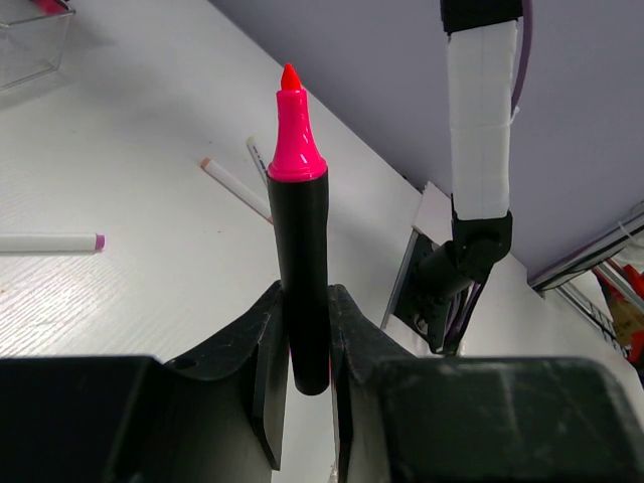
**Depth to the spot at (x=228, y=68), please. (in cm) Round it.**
It's roughly 58 cm from the lens.

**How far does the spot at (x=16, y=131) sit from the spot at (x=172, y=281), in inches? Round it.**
Approximately 7 in.

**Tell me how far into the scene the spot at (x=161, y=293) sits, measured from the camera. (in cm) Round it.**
The spot at (x=161, y=293) sits about 31 cm away.

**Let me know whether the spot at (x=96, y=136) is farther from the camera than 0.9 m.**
no

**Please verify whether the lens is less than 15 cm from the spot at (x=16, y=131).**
no

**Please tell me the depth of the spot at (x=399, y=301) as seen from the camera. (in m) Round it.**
The spot at (x=399, y=301) sits about 0.48 m away.

